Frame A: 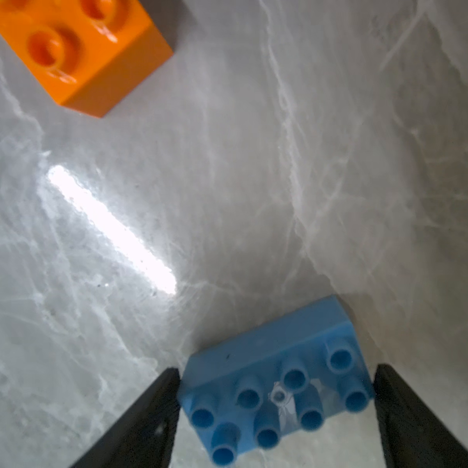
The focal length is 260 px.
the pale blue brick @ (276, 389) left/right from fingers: 0.1 cm to the right
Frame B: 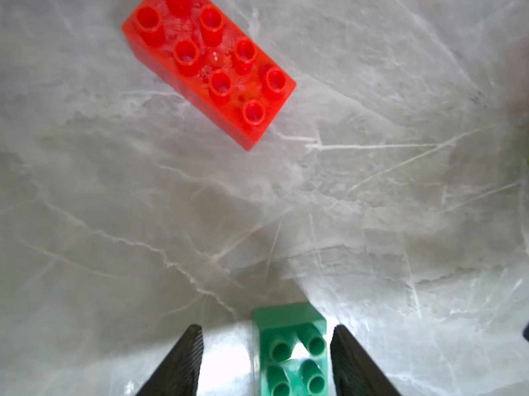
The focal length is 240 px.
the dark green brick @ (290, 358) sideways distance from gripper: 1.0 cm to the right
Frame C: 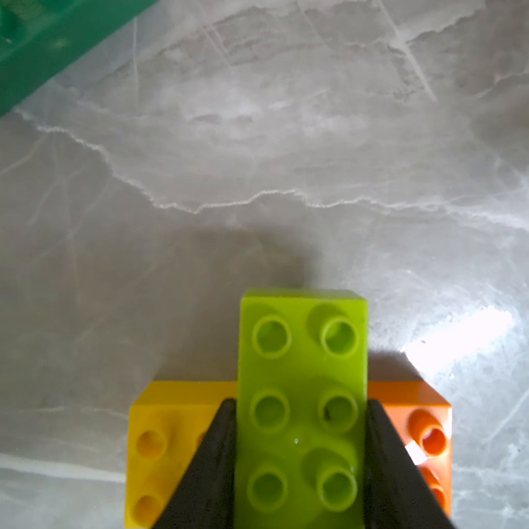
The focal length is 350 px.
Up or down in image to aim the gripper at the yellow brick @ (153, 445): down
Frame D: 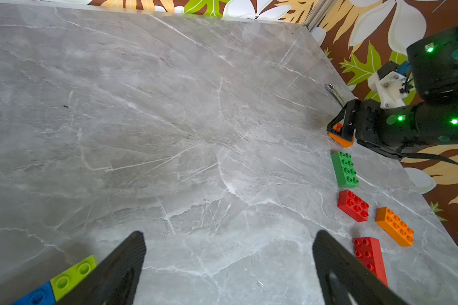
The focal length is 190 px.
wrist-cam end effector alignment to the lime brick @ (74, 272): 13.7 cm to the left and 9.3 cm down
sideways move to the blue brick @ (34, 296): 15.8 cm to the left
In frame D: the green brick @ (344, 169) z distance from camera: 38.1 cm
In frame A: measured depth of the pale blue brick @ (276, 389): 8.9 cm
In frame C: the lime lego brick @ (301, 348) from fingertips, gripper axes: 0.1 cm to the right, 2.5 cm up and 0.0 cm back
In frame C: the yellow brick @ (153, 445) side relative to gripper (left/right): left
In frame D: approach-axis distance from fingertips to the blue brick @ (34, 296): 2.2 cm
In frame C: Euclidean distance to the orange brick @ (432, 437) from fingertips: 4.5 cm
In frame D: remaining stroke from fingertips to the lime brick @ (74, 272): 3.9 cm
